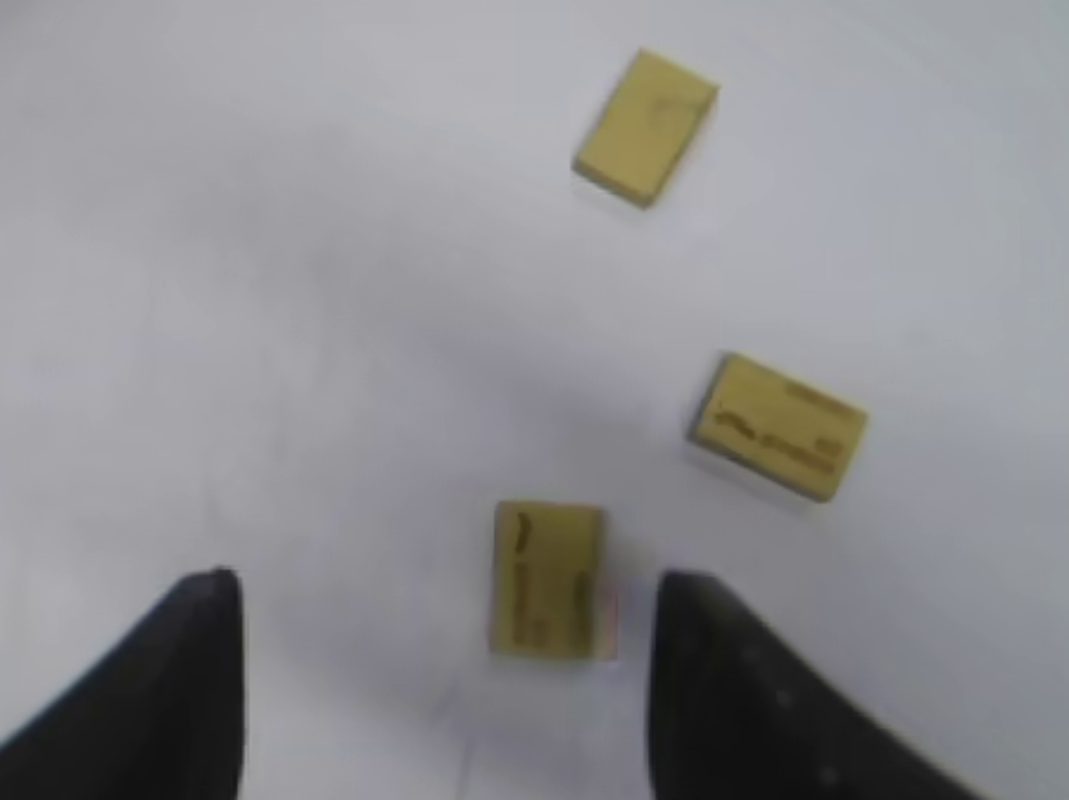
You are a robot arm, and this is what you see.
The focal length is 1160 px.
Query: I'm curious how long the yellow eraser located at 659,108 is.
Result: close to 3 cm
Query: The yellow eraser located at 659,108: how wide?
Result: Approximately 2 cm.
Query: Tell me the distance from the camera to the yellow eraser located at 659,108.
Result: Roughly 26 cm.
